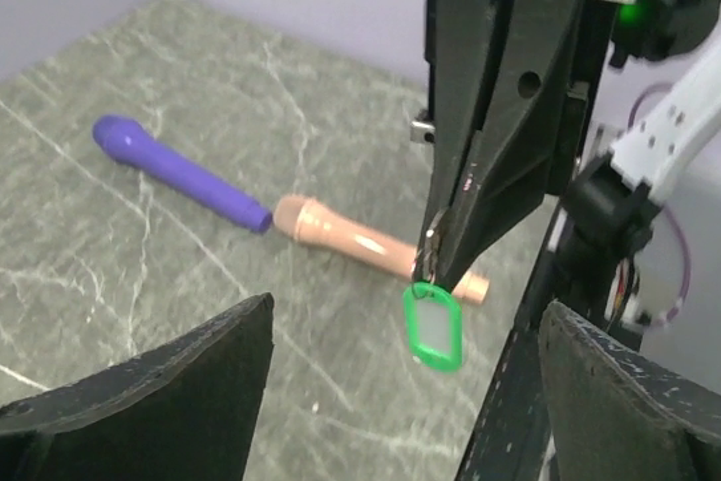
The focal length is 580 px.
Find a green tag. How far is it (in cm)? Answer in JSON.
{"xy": [432, 308], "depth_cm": 20.2}
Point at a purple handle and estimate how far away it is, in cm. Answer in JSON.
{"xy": [122, 138], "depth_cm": 63.0}
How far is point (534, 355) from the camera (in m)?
0.564
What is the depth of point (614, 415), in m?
0.090
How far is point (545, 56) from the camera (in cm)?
19.7
